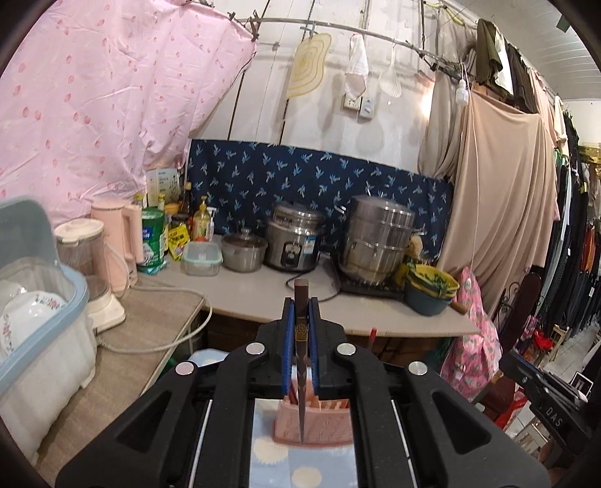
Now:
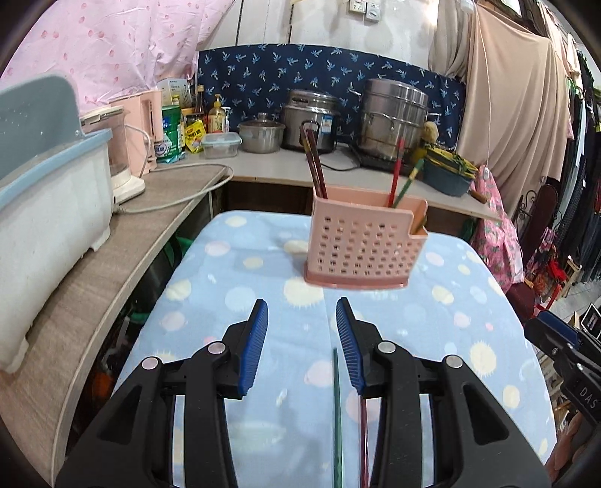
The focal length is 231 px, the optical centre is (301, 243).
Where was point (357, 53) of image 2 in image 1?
[347, 158]
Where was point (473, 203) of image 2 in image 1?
[452, 319]
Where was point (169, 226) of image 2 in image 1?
[150, 380]
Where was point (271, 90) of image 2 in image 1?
[258, 194]
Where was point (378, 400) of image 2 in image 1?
out of view
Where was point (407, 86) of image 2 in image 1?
[393, 208]
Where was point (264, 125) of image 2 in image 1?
[246, 246]
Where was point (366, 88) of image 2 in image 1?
[352, 208]
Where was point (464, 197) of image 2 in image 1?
[444, 313]
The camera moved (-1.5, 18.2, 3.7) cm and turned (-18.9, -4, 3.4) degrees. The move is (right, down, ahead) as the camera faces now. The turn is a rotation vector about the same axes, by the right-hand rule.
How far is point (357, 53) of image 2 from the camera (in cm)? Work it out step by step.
In image 1: (347, 158)
Lens distortion: too large to triangulate
Depth by eye ≈ 82.5 cm
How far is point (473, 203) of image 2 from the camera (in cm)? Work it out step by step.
In image 1: (452, 319)
Lens distortion: too large to triangulate
Depth by eye ≈ 76.1 cm
